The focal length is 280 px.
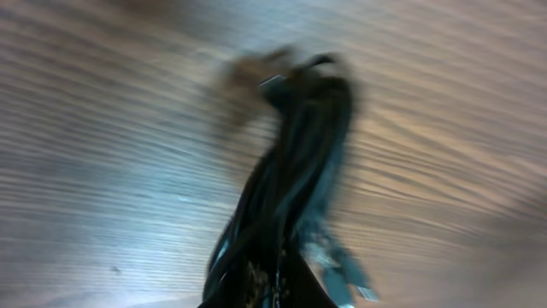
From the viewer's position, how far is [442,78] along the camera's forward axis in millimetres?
163

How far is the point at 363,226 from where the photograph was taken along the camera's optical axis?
0.677 ft

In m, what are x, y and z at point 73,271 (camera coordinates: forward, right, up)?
(0.161, -0.117, -0.068)

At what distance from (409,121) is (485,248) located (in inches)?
7.43

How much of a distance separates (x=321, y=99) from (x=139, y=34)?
89mm

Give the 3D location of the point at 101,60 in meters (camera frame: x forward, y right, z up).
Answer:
(0.116, -0.073, 0.040)

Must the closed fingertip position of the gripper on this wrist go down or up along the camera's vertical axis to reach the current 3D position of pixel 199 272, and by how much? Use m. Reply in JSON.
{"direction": "down", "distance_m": 0.046}

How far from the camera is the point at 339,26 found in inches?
5.28

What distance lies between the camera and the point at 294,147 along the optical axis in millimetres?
146

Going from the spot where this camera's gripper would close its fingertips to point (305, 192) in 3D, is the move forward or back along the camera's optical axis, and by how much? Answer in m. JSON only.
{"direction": "forward", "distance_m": 0.059}

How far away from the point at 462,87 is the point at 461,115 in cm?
2.0

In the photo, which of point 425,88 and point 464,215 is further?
point 464,215

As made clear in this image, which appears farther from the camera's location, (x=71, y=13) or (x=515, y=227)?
(x=515, y=227)

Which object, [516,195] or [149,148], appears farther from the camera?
[516,195]

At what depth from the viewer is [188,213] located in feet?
0.531

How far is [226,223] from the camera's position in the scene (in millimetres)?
173

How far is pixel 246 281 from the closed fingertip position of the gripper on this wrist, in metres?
0.029

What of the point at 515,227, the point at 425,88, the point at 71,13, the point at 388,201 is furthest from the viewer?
the point at 515,227

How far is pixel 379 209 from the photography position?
0.202 metres

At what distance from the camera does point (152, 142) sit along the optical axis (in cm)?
13.7

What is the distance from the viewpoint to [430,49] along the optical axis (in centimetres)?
15.2

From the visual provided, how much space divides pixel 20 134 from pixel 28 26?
0.047m

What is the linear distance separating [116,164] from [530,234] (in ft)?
1.216

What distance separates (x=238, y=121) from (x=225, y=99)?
0.014m

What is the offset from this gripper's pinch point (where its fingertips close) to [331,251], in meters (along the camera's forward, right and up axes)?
(0.115, 0.044, -0.039)

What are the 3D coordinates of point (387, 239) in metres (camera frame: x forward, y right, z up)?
(0.221, 0.090, -0.068)

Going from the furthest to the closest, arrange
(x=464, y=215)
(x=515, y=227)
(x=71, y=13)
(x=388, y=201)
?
1. (x=515, y=227)
2. (x=464, y=215)
3. (x=388, y=201)
4. (x=71, y=13)
